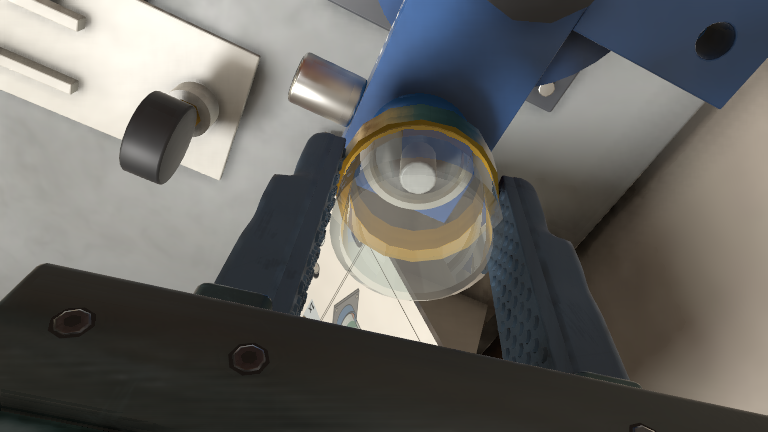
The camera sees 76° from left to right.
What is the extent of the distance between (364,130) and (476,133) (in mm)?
32

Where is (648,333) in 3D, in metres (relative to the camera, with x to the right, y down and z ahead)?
(0.156, 0.069, 0.291)

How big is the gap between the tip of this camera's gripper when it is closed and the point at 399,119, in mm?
25

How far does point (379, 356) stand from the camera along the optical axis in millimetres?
63

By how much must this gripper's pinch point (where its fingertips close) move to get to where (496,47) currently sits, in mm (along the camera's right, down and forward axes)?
(26, -44, 6)

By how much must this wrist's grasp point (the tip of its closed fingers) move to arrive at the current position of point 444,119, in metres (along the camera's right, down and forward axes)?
(0.007, -0.017, -0.017)

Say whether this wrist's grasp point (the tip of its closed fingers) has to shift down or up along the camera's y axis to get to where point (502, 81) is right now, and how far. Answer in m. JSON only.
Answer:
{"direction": "up", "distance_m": 0.035}

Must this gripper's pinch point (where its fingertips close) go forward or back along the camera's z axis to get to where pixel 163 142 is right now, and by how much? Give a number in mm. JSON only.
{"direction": "forward", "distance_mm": 111}

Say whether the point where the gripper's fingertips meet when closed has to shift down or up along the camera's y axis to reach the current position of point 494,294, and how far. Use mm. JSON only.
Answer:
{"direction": "down", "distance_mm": 30}

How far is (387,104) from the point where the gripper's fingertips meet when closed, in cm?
3.4

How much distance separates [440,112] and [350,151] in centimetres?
2.8

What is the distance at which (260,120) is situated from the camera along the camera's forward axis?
1.107 feet

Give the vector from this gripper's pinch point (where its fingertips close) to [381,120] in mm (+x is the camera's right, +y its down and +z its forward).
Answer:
(-11, -17, -13)

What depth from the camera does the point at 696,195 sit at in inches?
11.79

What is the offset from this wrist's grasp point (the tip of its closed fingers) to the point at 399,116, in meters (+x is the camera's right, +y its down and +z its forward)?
(-0.006, -0.018, -0.016)

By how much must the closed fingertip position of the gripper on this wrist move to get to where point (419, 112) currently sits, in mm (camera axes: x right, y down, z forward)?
(0, -19, -16)

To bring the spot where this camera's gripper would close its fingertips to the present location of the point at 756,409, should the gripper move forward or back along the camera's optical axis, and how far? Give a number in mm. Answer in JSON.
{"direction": "forward", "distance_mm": 66}

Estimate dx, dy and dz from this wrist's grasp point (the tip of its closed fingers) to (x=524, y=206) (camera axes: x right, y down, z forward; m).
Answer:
(0.028, 0.007, -0.019)

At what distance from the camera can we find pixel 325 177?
123 millimetres
